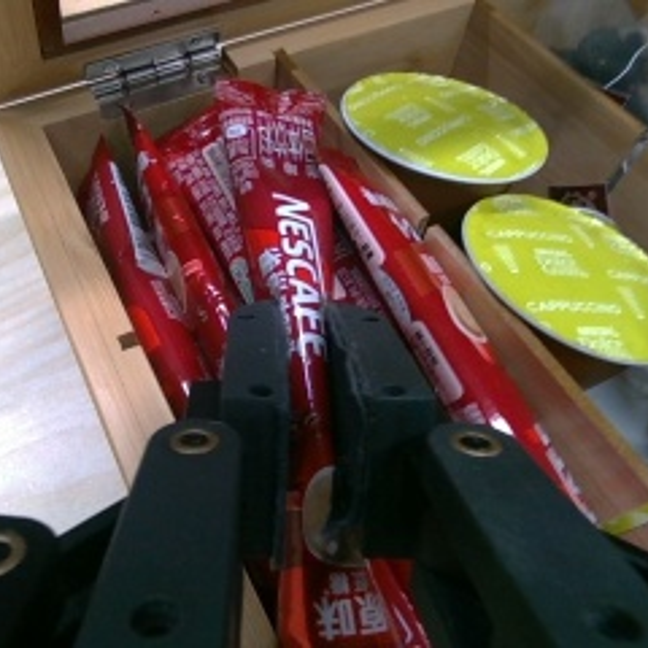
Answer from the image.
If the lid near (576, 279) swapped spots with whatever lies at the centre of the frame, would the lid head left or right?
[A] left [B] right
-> A
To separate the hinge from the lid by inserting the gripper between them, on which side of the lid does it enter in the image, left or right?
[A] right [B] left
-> B
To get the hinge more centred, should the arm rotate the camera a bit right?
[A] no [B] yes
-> A
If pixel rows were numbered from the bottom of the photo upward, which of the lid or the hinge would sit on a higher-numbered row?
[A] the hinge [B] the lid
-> A
